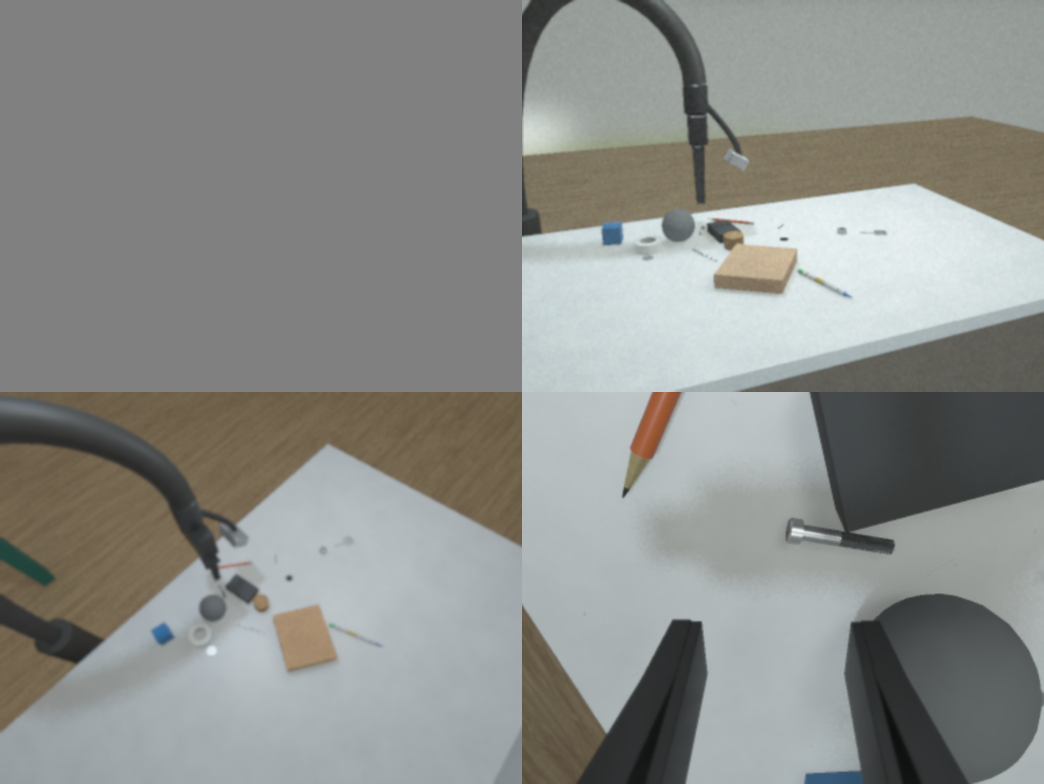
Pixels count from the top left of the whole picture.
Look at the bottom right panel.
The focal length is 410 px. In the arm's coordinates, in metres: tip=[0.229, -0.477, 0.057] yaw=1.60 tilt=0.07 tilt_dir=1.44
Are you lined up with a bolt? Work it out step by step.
Bolt: pixel (835, 538)
Going straight down, the gripper lands at: (767, 528)
Offset right in the picture ≈ 0.024 m
Offset up in the picture ≈ -0.001 m
Picture right, in the arm's axes = (cos(yaw), sin(yaw)) = (cos(1.60), sin(1.60)) = (-0.029, 1.000)
Picture up, in the arm's axes = (-sin(yaw), cos(yaw)) = (-1.000, -0.029)
Move = offset right · picture right + offset up · picture up = 0.024 · (-0.029, 1.000) + (-0.001) · (-1.000, -0.029) = (0.000, 0.024) m
Target = tip + move = (0.229, -0.477) + (0.000, 0.024) = (0.229, -0.453) m
Distance to move = √(0.000² + 0.024²) = 0.024 m
Lined up (within 0.02 m)? 0.024 ≥ 0.02, so no
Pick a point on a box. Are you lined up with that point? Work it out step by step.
Box: pixel (955, 416)
Going straight down, the gripper lands at: (767, 528)
Offset right in the picture ≈ 0.051 m
Offset up in the picture ≈ 0.046 m
Picture right, in the arm's axes = (cos(yaw), sin(yaw)) = (cos(1.60), sin(1.60)) = (-0.029, 1.000)
Picture up, in the arm's axes = (-sin(yaw), cos(yaw)) = (-1.000, -0.029)
Move = offset right · picture right + offset up · picture up = 0.051 · (-0.029, 1.000) + 0.046 · (-1.000, -0.029) = (-0.047, 0.050) m
Target = tip + move = (0.229, -0.477) + (-0.047, 0.050) = (0.182, -0.427) m
Distance to move = √((-0.047)² + 0.050²) = 0.069 m
Lined up (within 0.02 m)? 0.069 ≥ 0.02, so no
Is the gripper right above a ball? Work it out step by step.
Ball: pixel (968, 678)
Going straight down, the gripper lands at: (767, 528)
Offset right in the picture ≈ 0.057 m
Offset up in the picture ≈ -0.023 m
Picture right, in the arm's axes = (cos(yaw), sin(yaw)) = (cos(1.60), sin(1.60)) = (-0.029, 1.000)
Picture up, in the arm's axes = (-sin(yaw), cos(yaw)) = (-1.000, -0.029)
Move = offset right · picture right + offset up · picture up = 0.057 · (-0.029, 1.000) + (-0.023) · (-1.000, -0.029) = (0.021, 0.058) m
Target = tip + move = (0.229, -0.477) + (0.021, 0.058) = (0.250, -0.419) m
Distance to move = √(0.021² + 0.058²) = 0.062 m
Lined up (within 0.02 m)? 0.062 ≥ 0.02, so no
